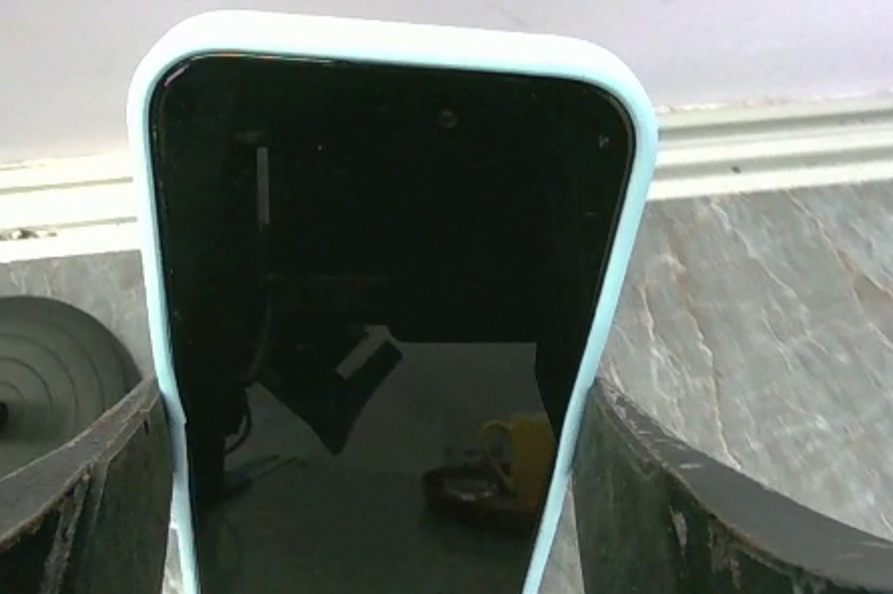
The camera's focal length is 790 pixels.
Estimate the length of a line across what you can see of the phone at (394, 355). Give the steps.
True size: about 7.4 cm
Opposite edges: (152, 337), (595, 371)
Apparent size = sqrt((595 - 152)^2 + (371 - 337)^2) = 444 px
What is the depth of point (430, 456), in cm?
14.4
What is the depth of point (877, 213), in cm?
36.9
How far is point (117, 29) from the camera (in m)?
0.333
